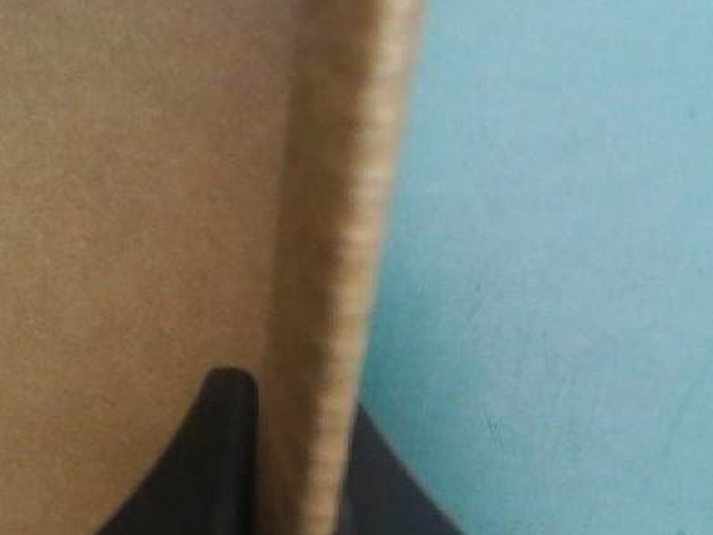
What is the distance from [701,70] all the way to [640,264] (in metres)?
0.090

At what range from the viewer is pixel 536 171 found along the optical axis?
389 millimetres

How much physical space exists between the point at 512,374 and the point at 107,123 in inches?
9.23

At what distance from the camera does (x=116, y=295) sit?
0.185 m

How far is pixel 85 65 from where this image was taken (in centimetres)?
17.3

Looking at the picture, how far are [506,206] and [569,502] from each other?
0.386 feet

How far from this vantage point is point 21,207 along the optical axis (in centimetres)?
18.3

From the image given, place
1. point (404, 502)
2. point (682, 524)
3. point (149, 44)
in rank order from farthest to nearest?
point (682, 524) > point (149, 44) > point (404, 502)

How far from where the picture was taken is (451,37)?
407 millimetres

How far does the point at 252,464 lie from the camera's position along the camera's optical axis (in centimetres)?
9.8

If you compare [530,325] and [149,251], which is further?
[530,325]

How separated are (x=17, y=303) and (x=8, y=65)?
0.165ft

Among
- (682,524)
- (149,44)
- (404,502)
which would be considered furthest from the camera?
(682,524)

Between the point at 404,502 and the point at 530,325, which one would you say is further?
the point at 530,325

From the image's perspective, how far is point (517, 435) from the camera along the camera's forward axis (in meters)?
0.365

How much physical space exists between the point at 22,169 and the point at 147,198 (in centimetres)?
2.7

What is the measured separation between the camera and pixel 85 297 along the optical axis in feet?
0.610

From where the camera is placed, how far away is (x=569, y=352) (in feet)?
1.218

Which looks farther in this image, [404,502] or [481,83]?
[481,83]

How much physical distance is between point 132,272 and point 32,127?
36mm

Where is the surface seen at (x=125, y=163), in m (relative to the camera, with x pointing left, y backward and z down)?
(0.046, -0.178, -0.021)

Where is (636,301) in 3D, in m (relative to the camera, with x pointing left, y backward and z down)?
(-0.110, -0.375, 0.013)

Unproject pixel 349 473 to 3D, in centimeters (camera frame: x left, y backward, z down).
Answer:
(0.1, -9.1, 2.0)
